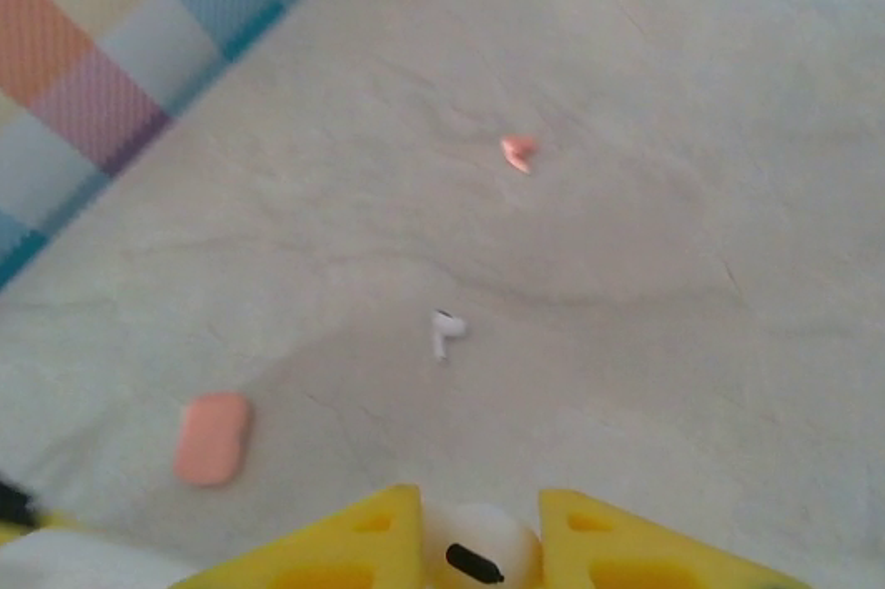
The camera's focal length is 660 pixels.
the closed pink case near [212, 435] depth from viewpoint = 424 mm.
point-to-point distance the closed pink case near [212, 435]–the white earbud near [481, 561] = 386 mm.
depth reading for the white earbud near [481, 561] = 84 mm.
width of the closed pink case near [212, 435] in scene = 46 mm.
